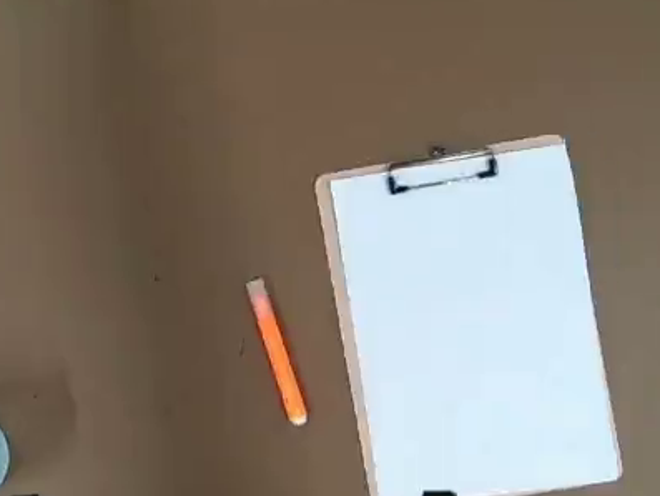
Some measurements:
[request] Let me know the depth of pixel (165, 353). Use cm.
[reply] 56.5
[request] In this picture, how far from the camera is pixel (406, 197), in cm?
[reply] 58.4
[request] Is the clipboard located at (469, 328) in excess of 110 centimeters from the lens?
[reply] no
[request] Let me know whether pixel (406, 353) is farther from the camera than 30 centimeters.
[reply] yes
